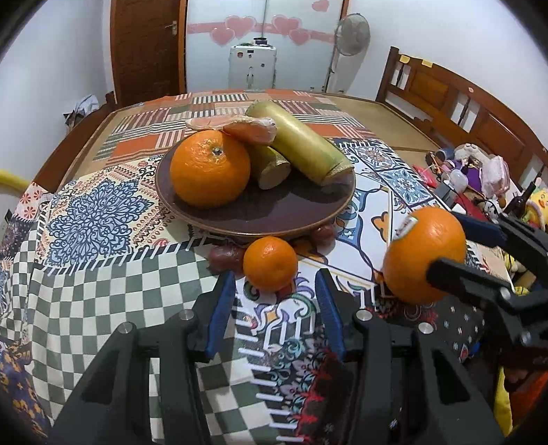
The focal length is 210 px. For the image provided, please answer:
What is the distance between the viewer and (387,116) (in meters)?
1.145

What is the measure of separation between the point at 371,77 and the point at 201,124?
1.908 m

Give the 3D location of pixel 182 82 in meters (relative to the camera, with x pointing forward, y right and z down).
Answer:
(1.508, -0.841, -1.268)

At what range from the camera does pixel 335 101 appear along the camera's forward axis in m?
1.116

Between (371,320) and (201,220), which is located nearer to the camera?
(371,320)

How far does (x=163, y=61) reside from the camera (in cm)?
164.4

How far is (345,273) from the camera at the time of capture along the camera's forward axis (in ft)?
0.492

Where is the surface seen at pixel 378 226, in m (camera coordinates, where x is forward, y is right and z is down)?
(0.190, 0.101, 0.004)

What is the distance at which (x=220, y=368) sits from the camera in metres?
0.099

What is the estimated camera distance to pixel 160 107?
0.847m

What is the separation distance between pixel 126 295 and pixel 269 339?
0.343ft

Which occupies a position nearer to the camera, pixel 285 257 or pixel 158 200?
pixel 285 257

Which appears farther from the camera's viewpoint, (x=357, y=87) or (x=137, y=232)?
(x=357, y=87)

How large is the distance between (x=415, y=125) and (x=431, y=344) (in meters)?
1.581

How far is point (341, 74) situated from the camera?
158.6cm

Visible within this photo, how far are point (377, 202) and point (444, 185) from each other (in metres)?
0.506

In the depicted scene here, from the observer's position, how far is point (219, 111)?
0.810 meters

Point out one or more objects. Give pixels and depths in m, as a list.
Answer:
- small orange (270, 264): 0.120 m
- plate (255, 215): 0.169 m
- dark fruit (223, 257): 0.137 m
